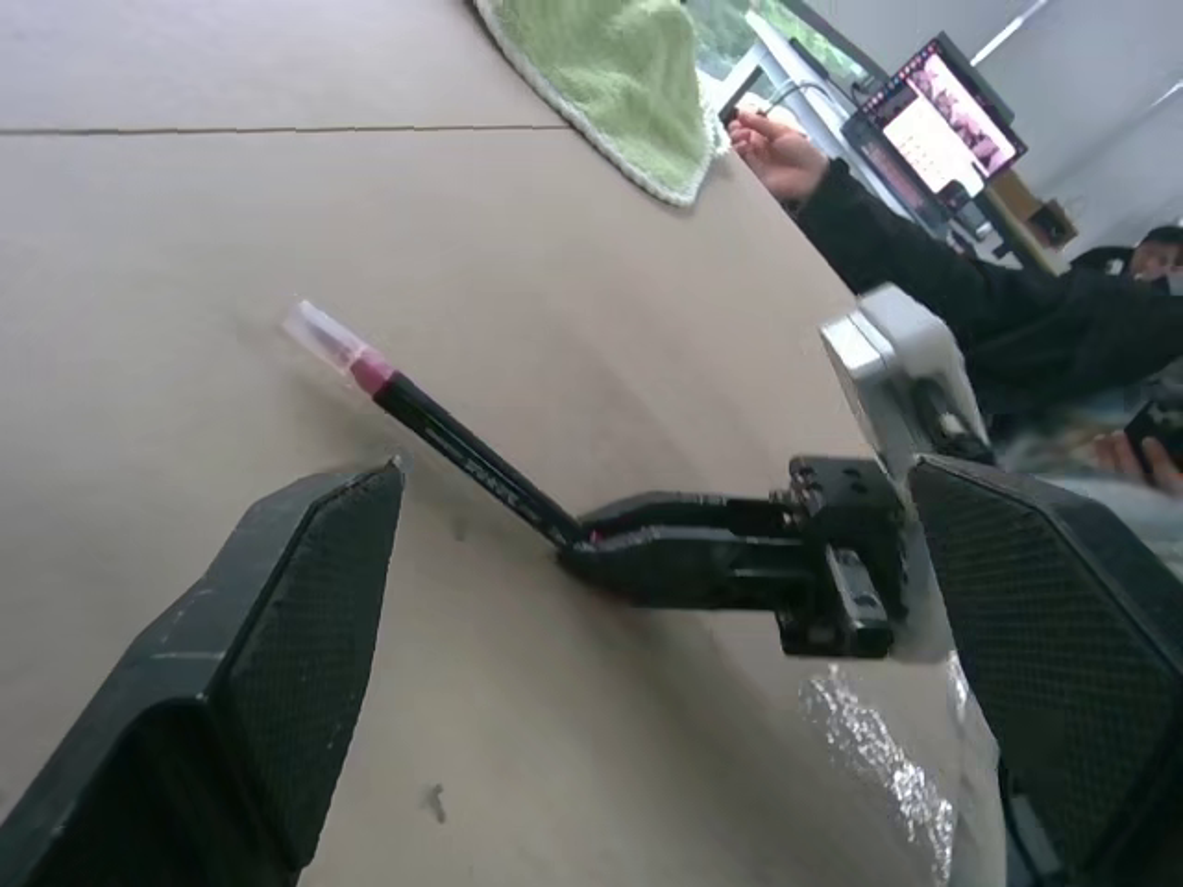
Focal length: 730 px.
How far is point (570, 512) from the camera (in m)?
0.244
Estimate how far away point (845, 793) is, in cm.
25.4
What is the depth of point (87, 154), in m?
0.202
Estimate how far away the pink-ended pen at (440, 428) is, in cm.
22.2
